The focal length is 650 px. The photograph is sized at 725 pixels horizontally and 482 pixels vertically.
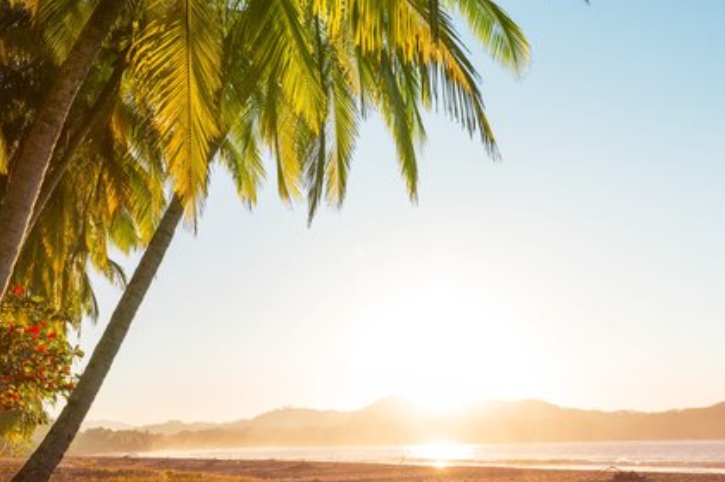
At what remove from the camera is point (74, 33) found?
25.6 ft

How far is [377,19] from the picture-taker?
17.9ft

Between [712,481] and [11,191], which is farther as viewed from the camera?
[712,481]

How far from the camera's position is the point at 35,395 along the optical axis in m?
8.61

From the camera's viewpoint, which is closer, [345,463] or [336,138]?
[336,138]

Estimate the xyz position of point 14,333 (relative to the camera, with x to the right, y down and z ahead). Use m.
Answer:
(-4.28, 1.13, 7.87)

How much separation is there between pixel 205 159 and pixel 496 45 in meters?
3.54

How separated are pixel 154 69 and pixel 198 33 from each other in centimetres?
53

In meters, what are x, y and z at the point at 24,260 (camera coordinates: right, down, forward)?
(-5.84, 0.33, 11.03)

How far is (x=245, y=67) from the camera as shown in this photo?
7.69 m

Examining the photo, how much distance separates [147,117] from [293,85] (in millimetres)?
3141

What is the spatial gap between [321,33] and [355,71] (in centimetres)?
88

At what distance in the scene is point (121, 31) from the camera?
8519 millimetres

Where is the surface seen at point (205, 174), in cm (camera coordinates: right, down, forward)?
(-145, -62, 591)

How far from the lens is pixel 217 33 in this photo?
608 cm

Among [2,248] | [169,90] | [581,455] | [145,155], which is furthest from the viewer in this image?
[581,455]

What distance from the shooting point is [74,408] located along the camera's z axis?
689 centimetres

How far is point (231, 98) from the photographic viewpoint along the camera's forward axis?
307 inches

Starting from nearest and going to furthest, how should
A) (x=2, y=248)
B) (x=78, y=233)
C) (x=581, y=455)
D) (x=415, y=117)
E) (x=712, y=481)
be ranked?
(x=2, y=248), (x=415, y=117), (x=78, y=233), (x=712, y=481), (x=581, y=455)

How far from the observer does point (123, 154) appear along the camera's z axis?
1033 centimetres

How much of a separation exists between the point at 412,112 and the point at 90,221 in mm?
7791

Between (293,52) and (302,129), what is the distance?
10.3ft

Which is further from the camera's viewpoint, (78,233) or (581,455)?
(581,455)
